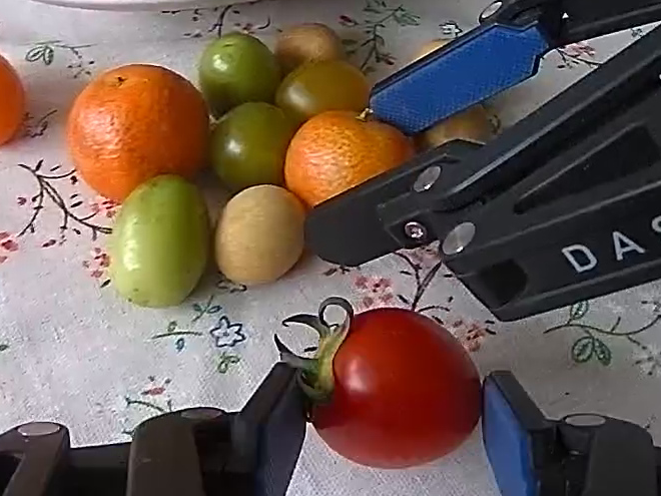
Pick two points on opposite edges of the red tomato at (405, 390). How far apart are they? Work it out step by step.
Actual size ≈ 3.2 cm
Endpoints: (374, 467), (434, 320)
Size in pixels = √((434 - 374)² + (467 - 320)²) = 159 px
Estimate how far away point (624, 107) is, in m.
0.126
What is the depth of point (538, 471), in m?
0.101
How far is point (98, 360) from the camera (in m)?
0.175
